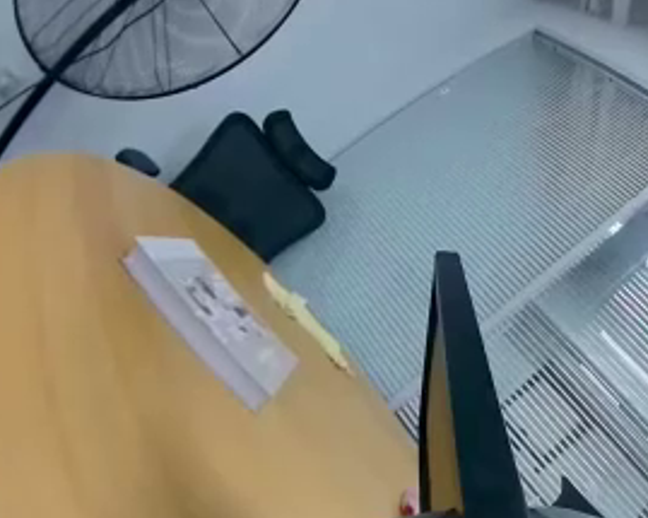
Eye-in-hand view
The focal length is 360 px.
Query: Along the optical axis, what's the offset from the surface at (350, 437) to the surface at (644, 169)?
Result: 34.0 cm.
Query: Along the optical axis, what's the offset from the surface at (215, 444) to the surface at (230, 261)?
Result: 48.8 cm.
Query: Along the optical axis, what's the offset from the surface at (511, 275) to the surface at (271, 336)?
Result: -42.9 cm.
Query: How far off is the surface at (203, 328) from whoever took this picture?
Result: 49.7 cm.
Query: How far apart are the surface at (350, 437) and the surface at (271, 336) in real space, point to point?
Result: 24.1 cm.
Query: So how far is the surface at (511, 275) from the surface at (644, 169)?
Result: 68.9 cm.
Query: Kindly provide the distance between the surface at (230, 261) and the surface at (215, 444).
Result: 52.9 cm.
